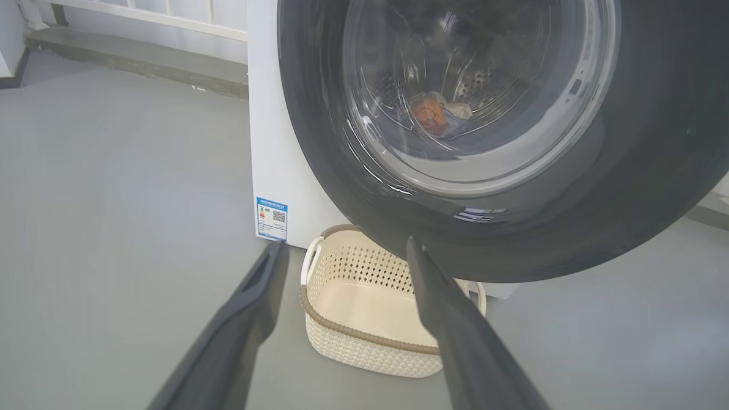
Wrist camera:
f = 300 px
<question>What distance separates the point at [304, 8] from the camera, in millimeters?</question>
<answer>Depth: 344 mm.</answer>
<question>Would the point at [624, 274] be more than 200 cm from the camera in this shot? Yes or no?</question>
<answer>No</answer>
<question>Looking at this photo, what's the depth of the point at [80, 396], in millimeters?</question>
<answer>That's 367 mm.</answer>
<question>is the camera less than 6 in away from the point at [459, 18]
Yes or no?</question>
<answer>No</answer>
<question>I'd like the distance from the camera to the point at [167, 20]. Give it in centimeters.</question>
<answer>Somewhere near 104.5 cm.</answer>
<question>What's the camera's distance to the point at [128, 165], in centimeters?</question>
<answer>It's roughly 72.6 cm from the lens.</answer>
